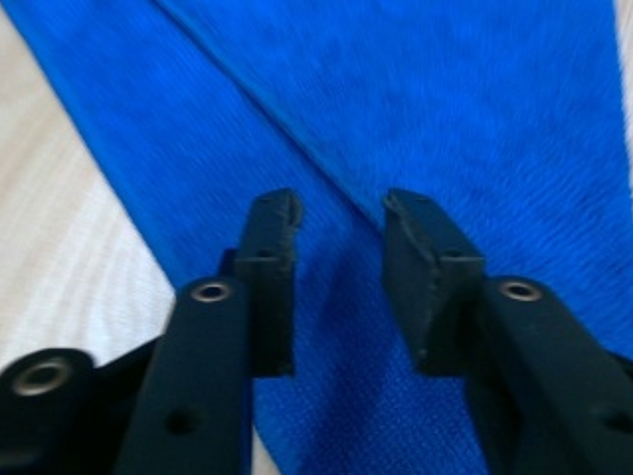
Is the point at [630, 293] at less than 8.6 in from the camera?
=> Yes.
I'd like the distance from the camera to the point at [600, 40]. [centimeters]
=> About 14.3 cm.
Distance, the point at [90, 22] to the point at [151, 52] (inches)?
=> About 1.2 in.
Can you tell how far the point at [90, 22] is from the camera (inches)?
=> About 6.2 in.
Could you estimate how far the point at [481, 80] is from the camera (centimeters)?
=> About 14.0 cm.
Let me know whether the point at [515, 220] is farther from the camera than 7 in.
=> No.
